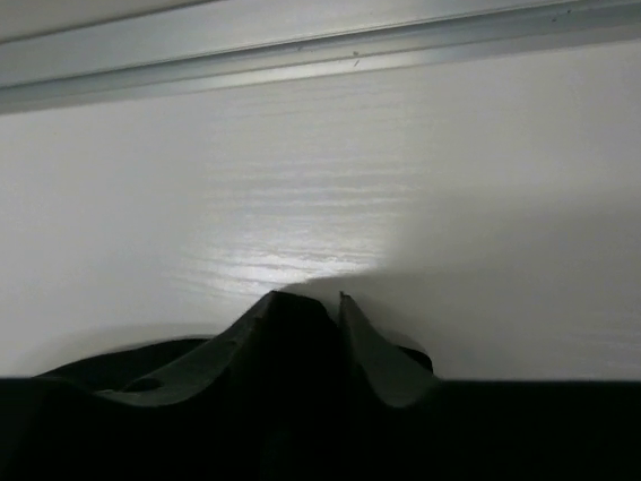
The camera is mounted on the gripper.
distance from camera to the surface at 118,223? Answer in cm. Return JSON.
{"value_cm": 18.7}
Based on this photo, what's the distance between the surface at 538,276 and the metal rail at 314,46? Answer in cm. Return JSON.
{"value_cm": 10.7}
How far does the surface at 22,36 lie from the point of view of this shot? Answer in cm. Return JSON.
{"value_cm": 21.5}
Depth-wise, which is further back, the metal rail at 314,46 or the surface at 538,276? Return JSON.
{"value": "metal rail at 314,46"}
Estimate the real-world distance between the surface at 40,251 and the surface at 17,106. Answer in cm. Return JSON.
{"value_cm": 7.1}
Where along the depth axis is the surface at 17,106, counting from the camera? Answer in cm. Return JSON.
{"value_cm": 21.2}
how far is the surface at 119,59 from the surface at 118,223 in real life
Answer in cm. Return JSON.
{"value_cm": 7.0}
